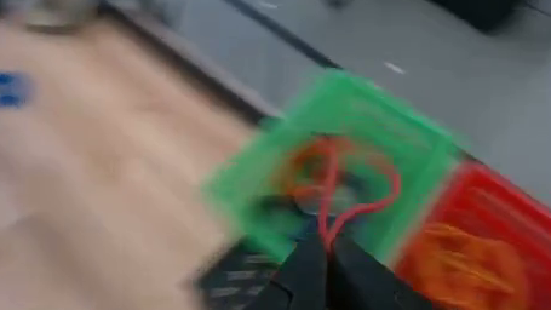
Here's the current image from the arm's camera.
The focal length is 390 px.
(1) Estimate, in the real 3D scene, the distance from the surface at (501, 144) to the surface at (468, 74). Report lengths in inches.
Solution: ~16.8 in
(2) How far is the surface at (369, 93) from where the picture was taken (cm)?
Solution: 30.7 cm, roughly.
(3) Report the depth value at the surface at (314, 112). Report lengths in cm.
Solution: 29.8 cm or so.
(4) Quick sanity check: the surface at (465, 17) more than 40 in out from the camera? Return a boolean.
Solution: true
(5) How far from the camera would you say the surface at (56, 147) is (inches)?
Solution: That's 18.6 in.
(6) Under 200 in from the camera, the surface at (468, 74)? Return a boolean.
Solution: true
